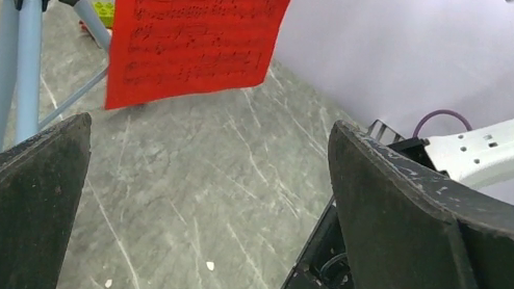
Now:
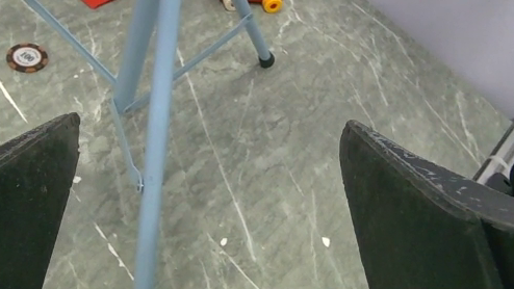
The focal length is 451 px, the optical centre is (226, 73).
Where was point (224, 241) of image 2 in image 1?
[109, 283]
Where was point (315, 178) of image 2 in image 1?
[196, 205]
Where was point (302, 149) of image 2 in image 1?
[182, 178]
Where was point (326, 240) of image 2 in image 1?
[210, 264]
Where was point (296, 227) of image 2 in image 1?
[180, 256]
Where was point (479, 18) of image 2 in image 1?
[332, 40]
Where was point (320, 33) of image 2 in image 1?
hidden
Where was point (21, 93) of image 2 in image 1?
out of view
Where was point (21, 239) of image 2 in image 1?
on the gripper
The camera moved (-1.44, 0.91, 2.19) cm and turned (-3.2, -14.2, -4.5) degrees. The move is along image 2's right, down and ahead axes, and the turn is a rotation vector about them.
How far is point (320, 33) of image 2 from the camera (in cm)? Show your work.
Match in image 1: hidden, so can't triangulate
Estimated depth ≈ 67.4 cm
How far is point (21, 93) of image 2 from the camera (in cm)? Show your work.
Match in image 1: out of view, so can't triangulate
Estimated depth ≈ 43.8 cm
